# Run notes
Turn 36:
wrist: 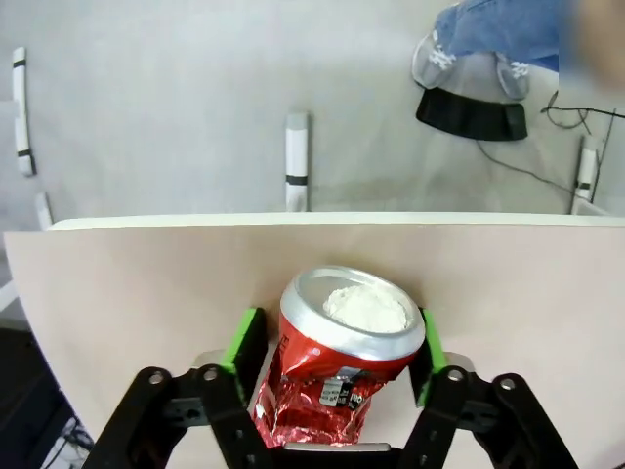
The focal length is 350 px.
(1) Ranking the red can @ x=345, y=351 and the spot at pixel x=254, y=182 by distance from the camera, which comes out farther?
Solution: the spot at pixel x=254, y=182
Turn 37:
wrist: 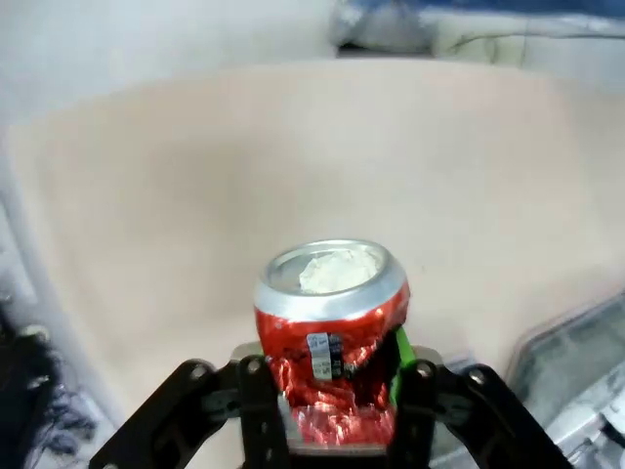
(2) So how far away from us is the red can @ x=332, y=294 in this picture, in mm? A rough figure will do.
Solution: about 106 mm
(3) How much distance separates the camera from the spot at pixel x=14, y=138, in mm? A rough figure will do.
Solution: about 188 mm
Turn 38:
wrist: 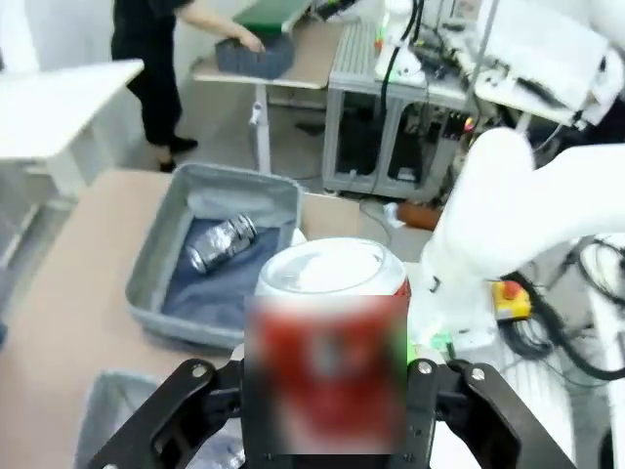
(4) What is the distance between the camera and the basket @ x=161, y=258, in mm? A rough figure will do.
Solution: about 542 mm
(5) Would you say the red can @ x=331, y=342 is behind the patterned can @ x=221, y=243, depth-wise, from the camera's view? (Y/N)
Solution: N
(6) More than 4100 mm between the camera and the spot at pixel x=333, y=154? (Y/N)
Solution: N
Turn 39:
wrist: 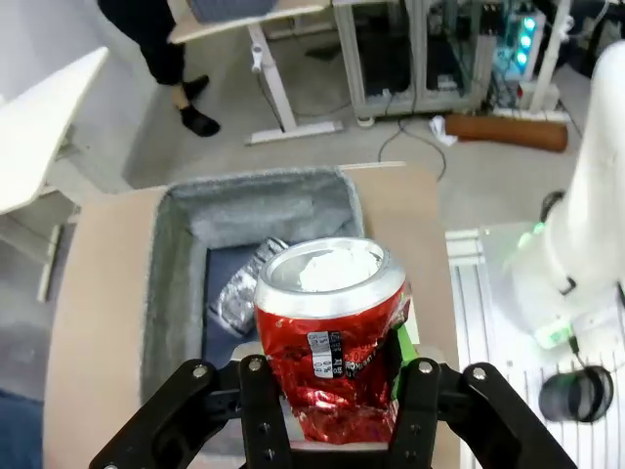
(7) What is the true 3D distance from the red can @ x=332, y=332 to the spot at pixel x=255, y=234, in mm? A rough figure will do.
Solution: about 353 mm
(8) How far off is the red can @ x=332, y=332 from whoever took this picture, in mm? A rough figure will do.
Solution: about 98 mm
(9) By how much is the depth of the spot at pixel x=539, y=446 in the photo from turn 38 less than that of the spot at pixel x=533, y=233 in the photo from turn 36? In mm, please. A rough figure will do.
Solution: 68 mm
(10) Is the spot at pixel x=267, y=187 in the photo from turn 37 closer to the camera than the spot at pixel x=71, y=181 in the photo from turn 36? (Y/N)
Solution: Y
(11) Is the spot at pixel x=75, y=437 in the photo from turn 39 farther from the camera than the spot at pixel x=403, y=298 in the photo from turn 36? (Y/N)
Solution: Y
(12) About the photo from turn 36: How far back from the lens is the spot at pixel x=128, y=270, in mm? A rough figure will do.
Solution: about 147 mm
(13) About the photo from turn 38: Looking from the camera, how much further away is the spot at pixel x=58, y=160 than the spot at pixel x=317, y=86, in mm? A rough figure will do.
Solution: about 248 mm
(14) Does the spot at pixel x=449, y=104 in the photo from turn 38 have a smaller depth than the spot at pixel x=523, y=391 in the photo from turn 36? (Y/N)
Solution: N
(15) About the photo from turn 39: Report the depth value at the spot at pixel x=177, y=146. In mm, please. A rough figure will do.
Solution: about 1807 mm
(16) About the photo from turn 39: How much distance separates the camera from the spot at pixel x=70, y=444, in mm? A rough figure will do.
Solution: about 371 mm
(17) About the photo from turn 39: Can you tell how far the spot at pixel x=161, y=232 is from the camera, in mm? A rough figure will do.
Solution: about 370 mm
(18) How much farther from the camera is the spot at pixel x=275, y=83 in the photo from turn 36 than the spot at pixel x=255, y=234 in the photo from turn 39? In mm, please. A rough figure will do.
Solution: 471 mm
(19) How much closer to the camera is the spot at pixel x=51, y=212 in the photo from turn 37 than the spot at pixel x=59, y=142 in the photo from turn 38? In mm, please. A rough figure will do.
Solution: 586 mm
